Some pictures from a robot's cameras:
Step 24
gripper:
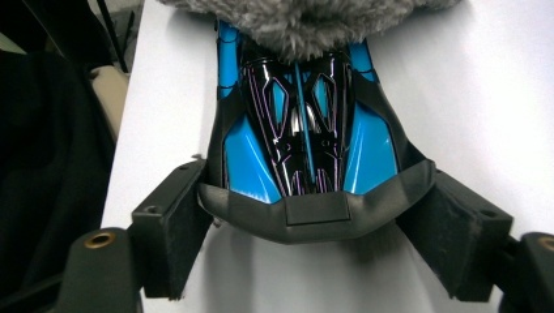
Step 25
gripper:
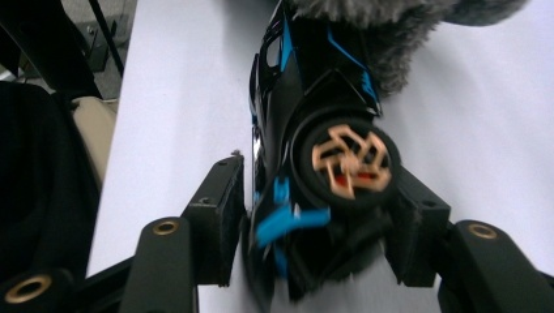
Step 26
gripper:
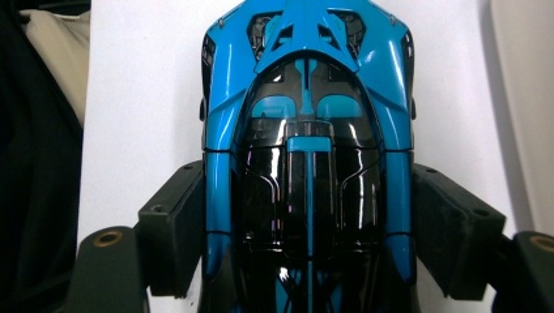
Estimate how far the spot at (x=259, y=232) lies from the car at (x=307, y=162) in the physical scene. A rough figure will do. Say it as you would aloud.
Two centimetres.

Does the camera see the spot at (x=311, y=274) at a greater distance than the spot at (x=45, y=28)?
No.

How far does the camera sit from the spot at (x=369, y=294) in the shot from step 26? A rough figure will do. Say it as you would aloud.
Seven centimetres.

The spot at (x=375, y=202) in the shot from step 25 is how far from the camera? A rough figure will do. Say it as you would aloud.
Five centimetres.

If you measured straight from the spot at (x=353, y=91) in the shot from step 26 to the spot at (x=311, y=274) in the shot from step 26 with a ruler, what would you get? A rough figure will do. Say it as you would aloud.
Five centimetres.

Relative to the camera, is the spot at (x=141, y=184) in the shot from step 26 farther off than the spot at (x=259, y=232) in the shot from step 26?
Yes.

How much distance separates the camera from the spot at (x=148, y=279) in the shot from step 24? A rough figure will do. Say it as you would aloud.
Seven centimetres.

